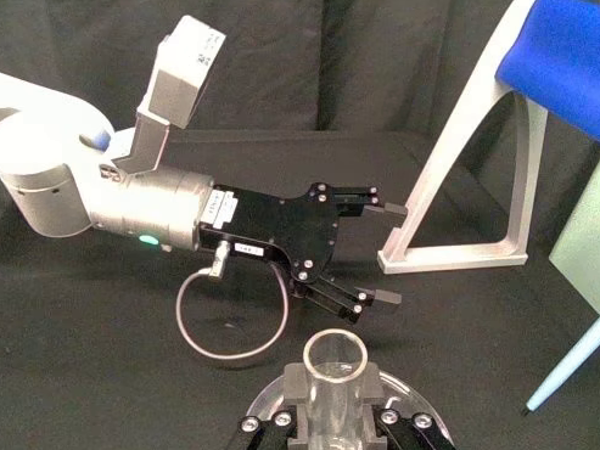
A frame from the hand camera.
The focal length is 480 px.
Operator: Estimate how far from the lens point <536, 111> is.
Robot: about 0.420 m
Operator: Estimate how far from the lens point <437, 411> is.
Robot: about 0.377 m
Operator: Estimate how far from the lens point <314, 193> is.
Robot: about 0.369 m
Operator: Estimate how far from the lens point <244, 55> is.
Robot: about 0.711 m
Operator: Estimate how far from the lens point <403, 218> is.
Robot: about 0.380 m
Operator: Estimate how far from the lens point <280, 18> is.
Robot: about 0.684 m
